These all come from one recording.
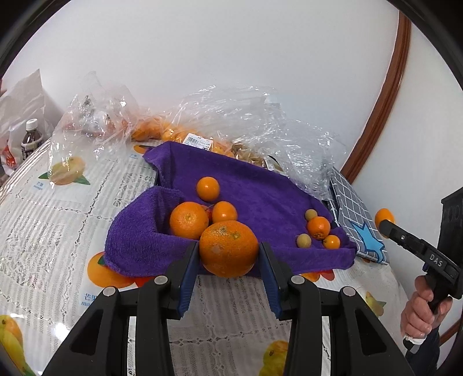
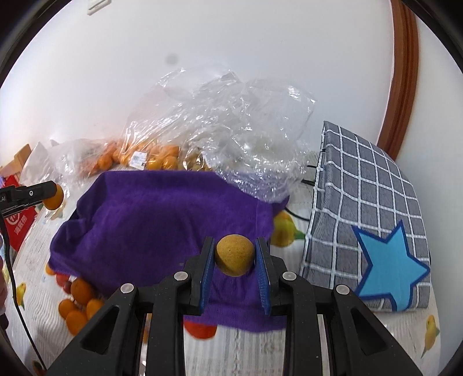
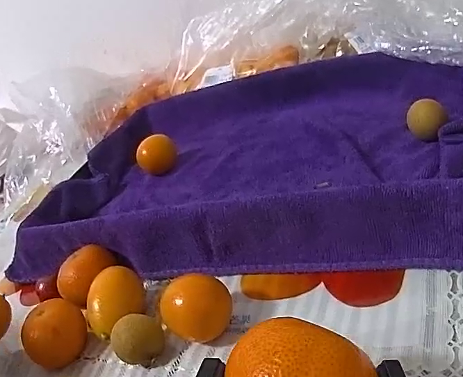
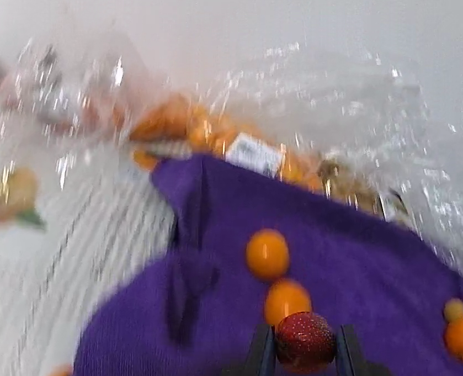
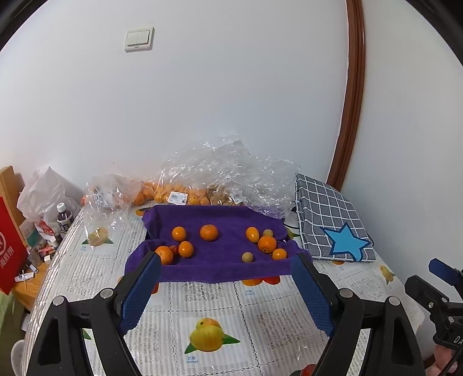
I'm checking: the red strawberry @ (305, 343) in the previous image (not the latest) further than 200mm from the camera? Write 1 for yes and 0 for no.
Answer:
0
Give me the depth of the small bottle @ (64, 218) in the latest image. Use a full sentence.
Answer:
In camera coordinates, the small bottle @ (64, 218) in the latest image has a depth of 400mm.
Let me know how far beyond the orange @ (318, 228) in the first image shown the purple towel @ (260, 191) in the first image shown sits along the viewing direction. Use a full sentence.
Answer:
Along the optical axis, the purple towel @ (260, 191) in the first image shown lies beyond the orange @ (318, 228) in the first image shown by 68mm.
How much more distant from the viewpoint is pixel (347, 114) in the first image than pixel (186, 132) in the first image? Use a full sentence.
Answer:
From the viewpoint, pixel (347, 114) in the first image is farther than pixel (186, 132) in the first image by approximately 152mm.
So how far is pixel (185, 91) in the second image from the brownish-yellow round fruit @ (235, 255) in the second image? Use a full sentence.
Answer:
The brownish-yellow round fruit @ (235, 255) in the second image lies at a distance from pixel (185, 91) in the second image of about 361mm.
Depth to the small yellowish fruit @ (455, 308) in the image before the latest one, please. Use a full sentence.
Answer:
The small yellowish fruit @ (455, 308) in the image before the latest one is at a depth of 274mm.
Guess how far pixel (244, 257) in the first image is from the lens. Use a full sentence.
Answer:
Measured from the camera, pixel (244, 257) in the first image is 108mm away.
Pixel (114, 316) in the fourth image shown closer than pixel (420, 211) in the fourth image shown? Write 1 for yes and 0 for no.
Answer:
1
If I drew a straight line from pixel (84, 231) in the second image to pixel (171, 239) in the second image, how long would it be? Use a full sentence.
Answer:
The distance from pixel (84, 231) in the second image to pixel (171, 239) in the second image is 177mm.
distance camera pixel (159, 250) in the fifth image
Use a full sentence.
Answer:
The distance between the lens and pixel (159, 250) in the fifth image is 337mm.
